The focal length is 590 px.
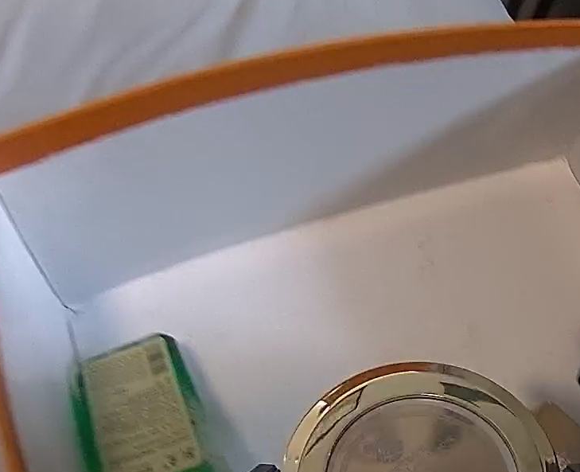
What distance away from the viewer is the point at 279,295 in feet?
0.918

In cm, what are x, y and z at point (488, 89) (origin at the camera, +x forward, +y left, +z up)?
(25.3, -8.7, 6.9)

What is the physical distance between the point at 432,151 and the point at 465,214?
47 mm

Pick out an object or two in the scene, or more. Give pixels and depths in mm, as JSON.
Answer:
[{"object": "pale blue sheet", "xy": [106, 2], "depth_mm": 418}, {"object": "orange-rimmed white box", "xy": [305, 56], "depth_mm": 203}, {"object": "green bottle", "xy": [143, 415], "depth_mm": 206}]

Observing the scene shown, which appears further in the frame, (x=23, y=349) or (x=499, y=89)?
(x=499, y=89)

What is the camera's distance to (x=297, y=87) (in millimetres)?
215

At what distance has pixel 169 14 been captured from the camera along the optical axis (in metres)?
0.406

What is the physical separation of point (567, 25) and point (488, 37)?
43 mm

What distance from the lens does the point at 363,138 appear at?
0.256m

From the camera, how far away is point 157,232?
0.841 feet

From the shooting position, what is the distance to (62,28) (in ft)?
1.316

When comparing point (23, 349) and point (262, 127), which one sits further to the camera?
point (262, 127)

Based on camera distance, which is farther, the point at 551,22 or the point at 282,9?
the point at 282,9

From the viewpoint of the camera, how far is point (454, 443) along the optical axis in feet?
0.444

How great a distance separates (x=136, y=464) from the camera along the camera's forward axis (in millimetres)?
192

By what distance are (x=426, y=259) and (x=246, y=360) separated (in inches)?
4.09

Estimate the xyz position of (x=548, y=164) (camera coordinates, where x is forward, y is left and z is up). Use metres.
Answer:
(0.329, -0.152, 0.047)

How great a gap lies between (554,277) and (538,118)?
0.282 feet
